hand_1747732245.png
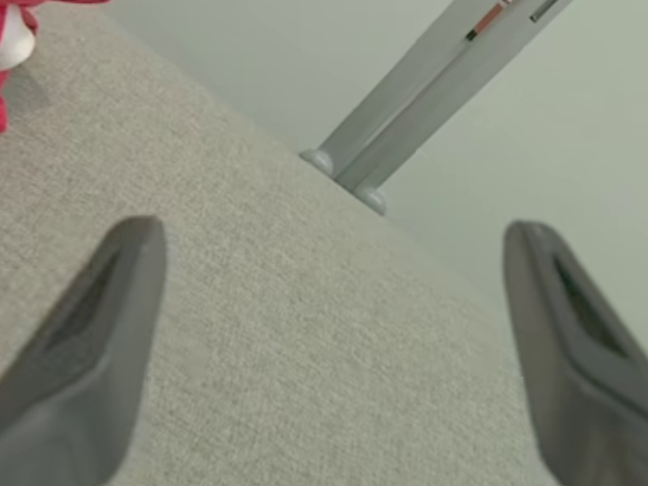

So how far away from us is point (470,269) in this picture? 87.5 cm
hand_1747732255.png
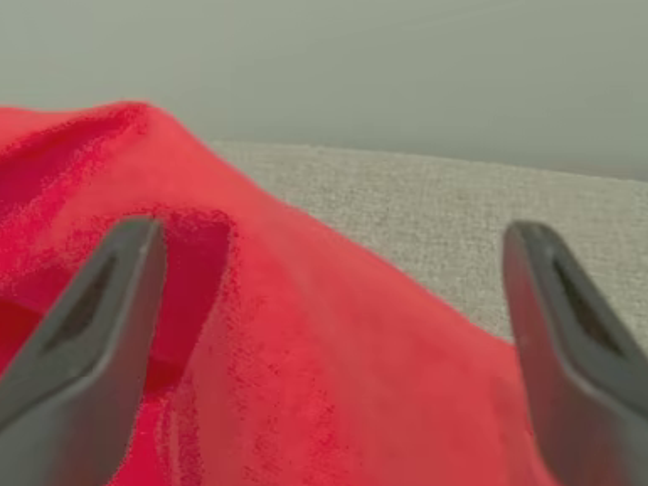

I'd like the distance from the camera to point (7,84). 65.0 cm
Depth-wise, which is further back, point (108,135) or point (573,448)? Point (108,135)
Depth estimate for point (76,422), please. 7.7 cm
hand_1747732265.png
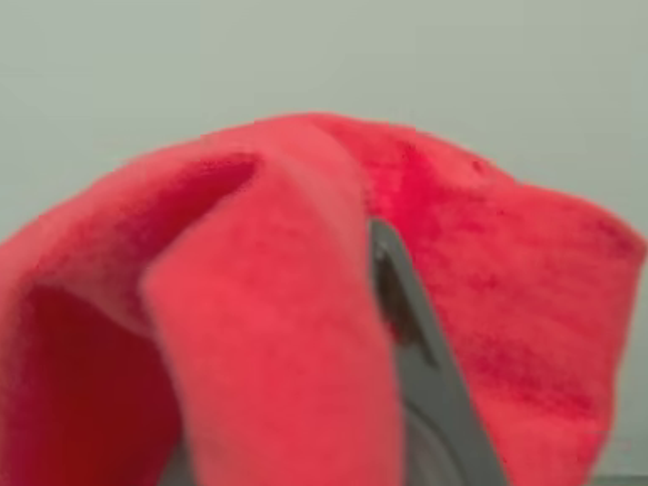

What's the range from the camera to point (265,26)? 52.0 cm
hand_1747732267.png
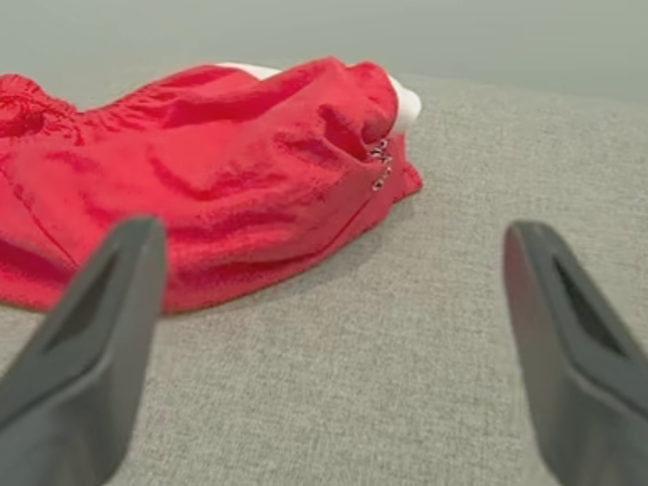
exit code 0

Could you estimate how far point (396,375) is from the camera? 27.4 cm
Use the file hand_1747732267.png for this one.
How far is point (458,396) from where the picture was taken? 26.9 cm
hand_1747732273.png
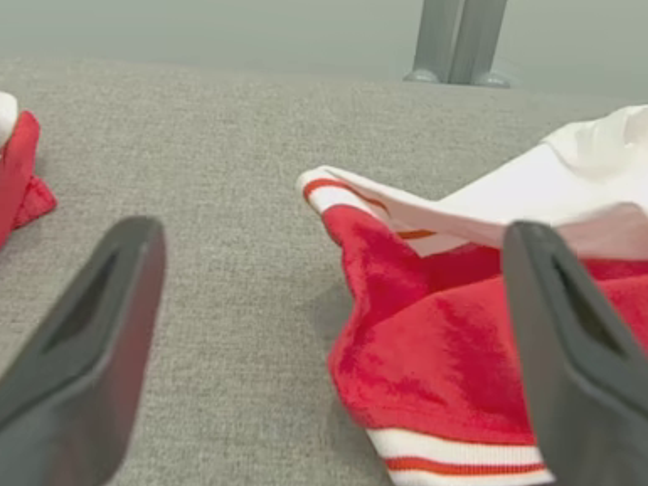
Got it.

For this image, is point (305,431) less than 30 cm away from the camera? Yep
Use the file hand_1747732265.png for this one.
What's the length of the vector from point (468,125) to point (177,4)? 20.5 cm
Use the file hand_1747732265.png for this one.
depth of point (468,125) 54.1 cm
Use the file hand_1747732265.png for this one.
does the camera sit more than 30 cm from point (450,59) Yep
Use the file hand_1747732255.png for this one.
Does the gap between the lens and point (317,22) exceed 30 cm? Yep
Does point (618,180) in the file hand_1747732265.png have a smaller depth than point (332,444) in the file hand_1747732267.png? Nope
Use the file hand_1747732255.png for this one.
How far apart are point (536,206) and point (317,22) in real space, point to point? 32.1 cm
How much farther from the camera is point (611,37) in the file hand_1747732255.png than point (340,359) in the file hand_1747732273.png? 31.8 cm
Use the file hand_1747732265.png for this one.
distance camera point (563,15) 49.9 cm
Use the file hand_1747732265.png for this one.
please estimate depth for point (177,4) 51.9 cm
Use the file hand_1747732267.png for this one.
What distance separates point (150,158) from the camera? 31.3 cm
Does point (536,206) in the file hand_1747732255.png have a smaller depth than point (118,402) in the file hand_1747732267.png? Nope
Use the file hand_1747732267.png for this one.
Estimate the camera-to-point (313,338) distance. 28.8 cm
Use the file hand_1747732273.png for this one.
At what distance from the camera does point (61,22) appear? 71.6 cm
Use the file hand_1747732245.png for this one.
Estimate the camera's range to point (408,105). 77.6 cm
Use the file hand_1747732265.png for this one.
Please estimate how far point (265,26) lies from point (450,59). 12.0 cm
